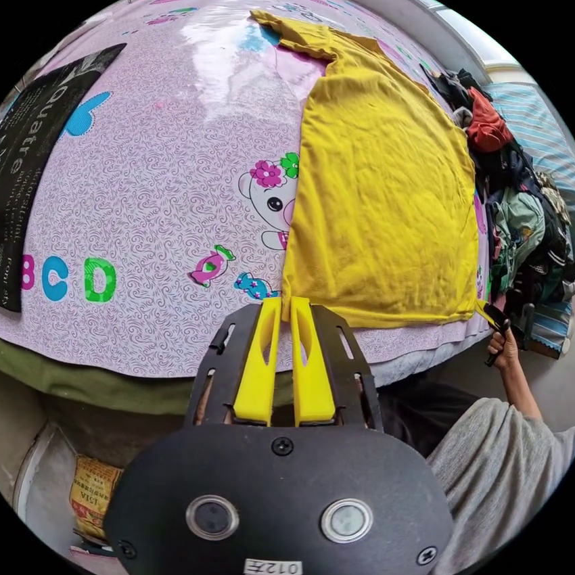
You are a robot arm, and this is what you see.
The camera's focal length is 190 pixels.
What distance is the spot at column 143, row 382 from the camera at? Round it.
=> 13 cm
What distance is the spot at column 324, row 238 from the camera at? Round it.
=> 18 cm
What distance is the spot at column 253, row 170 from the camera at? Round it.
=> 15 cm
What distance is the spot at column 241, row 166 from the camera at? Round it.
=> 15 cm
